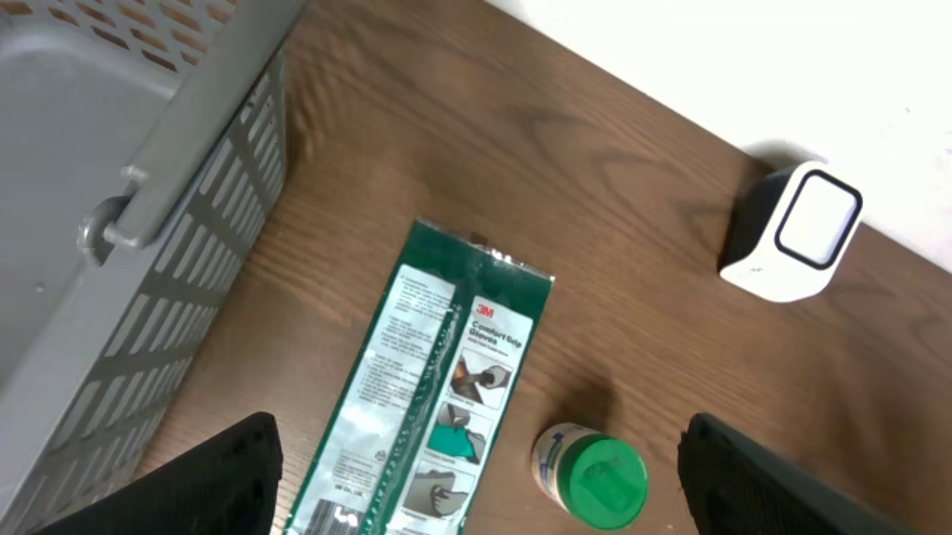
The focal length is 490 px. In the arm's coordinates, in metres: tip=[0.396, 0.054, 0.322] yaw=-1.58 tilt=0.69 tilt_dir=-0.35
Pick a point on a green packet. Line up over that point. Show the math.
Green packet: pixel (411, 433)
Where the gripper would land: (371, 379)
Offset right in the picture ≈ 0.033 m
Offset up in the picture ≈ -0.043 m
Picture right, in the arm's axes = (cos(yaw), sin(yaw)) = (cos(-1.58), sin(-1.58)) = (-0.009, -1.000)
Picture up, in the arm's axes = (-sin(yaw), cos(yaw)) = (1.000, -0.009)
Move = offset right × picture right + offset up × picture up = 0.033 × (-0.009, -1.000) + (-0.043) × (1.000, -0.009) = (-0.043, -0.033) m
Target = tip + move = (0.396, 0.054) + (-0.043, -0.033) = (0.353, 0.021) m
Distance to move = √((-0.043)² + (-0.033)²) = 0.054 m
Lined up before the move (within 0.02 m)? 0.054 ≥ 0.02, so no
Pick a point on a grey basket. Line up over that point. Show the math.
Grey basket: pixel (143, 164)
Where the gripper would land: (371, 379)
Offset right in the picture ≈ -0.084 m
Offset up in the picture ≈ 0.069 m
Picture right, in the arm's axes = (cos(yaw), sin(yaw)) = (cos(-1.58), sin(-1.58)) = (-0.009, -1.000)
Picture up, in the arm's axes = (-sin(yaw), cos(yaw)) = (1.000, -0.009)
Move = offset right × picture right + offset up × picture up = -0.084 × (-0.009, -1.000) + 0.069 × (1.000, -0.009) = (0.070, 0.083) m
Target = tip + move = (0.396, 0.054) + (0.070, 0.083) = (0.466, 0.137) m
Distance to move = √(0.070² + 0.083²) = 0.109 m
Lined up before the move (within 0.02 m)? 0.109 ≥ 0.02, so no
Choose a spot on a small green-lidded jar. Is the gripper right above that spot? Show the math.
Small green-lidded jar: pixel (589, 470)
Where the gripper would land: (371, 379)
Offset right in the picture ≈ 0.158 m
Offset up in the picture ≈ -0.064 m
Picture right, in the arm's axes = (cos(yaw), sin(yaw)) = (cos(-1.58), sin(-1.58)) = (-0.009, -1.000)
Picture up, in the arm's axes = (-sin(yaw), cos(yaw)) = (1.000, -0.009)
Move = offset right × picture right + offset up × picture up = 0.158 × (-0.009, -1.000) + (-0.064) × (1.000, -0.009) = (-0.065, -0.157) m
Target = tip + move = (0.396, 0.054) + (-0.065, -0.157) = (0.331, -0.103) m
Distance to move = √((-0.065)² + (-0.157)²) = 0.170 m
Lined up (within 0.02 m)? 0.170 ≥ 0.02, so no
